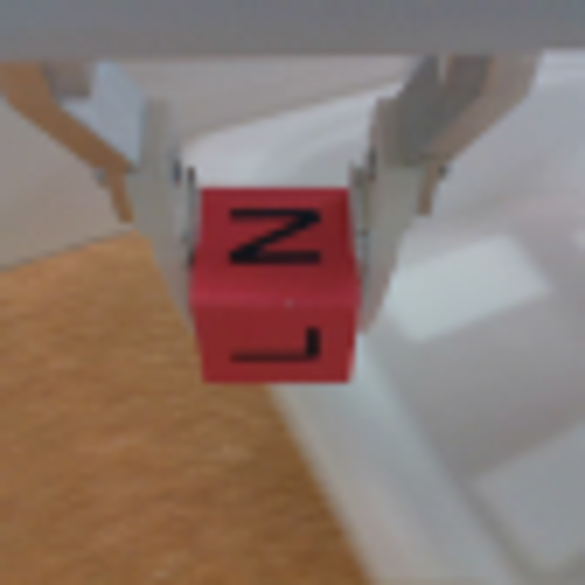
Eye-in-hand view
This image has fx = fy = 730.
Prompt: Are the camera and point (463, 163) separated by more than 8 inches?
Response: yes

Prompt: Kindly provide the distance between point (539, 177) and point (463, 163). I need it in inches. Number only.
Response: 2.7

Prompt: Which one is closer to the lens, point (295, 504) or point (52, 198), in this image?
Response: point (295, 504)

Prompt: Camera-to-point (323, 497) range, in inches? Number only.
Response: 13.5

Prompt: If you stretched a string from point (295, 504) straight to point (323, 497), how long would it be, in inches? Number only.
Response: 0.5

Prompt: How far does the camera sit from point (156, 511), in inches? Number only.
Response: 13.2

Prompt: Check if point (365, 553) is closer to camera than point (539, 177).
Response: yes

